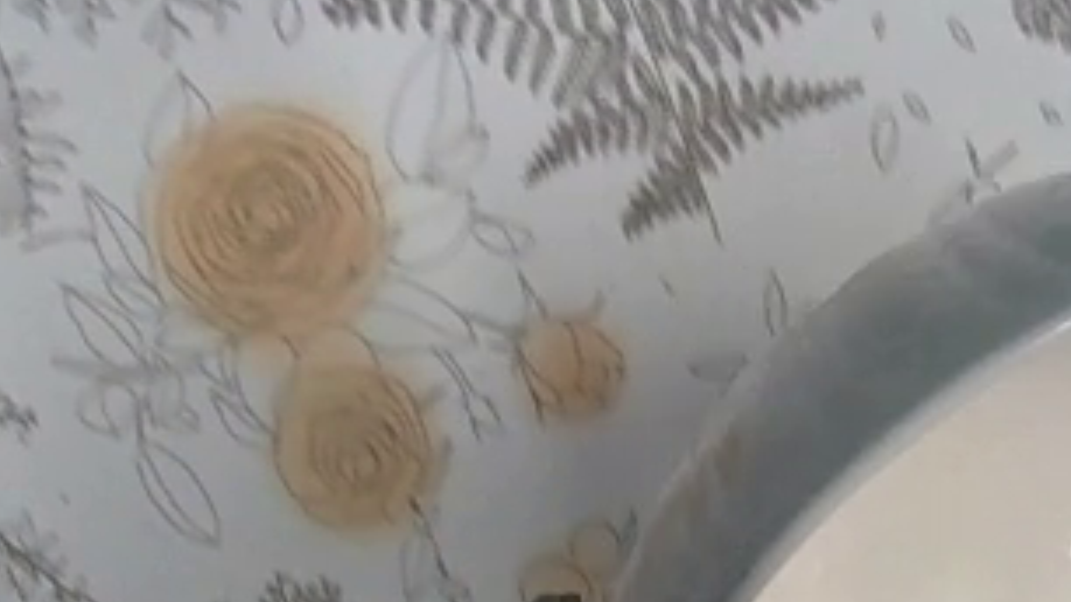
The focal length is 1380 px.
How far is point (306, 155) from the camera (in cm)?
23.5
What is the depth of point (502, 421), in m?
0.24
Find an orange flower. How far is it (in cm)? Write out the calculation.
Pixel: (267, 208)
Edges: (155, 214), (385, 232)
Size in pixels = √((385 - 155)² + (232 - 214)²) = 231 px
Actual size ≈ 3.9 cm
Depth = focal length × actual size / size in pixels = 1380 × 3.9 / 231 = 23.3 cm
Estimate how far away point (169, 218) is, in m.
0.23
